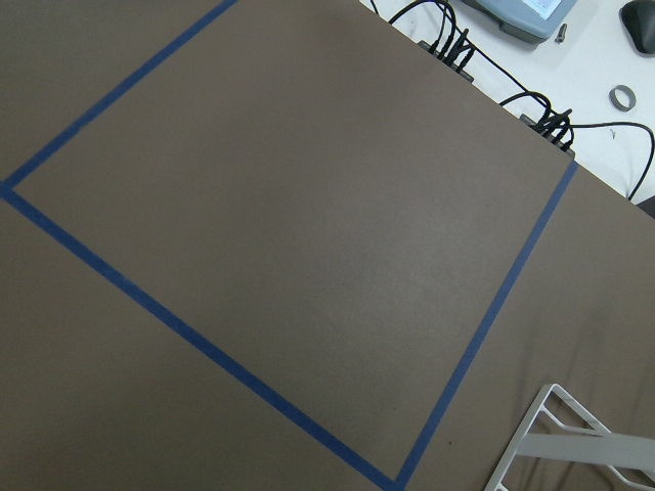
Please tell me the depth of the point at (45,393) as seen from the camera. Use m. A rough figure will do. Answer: About 0.34 m
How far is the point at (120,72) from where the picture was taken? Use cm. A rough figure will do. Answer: About 44 cm
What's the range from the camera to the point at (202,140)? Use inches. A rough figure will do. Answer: About 17 in
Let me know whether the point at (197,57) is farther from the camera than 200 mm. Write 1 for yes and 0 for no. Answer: 1
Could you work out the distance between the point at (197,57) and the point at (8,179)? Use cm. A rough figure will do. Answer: About 20 cm
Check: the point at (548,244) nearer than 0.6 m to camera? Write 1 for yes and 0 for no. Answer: 1
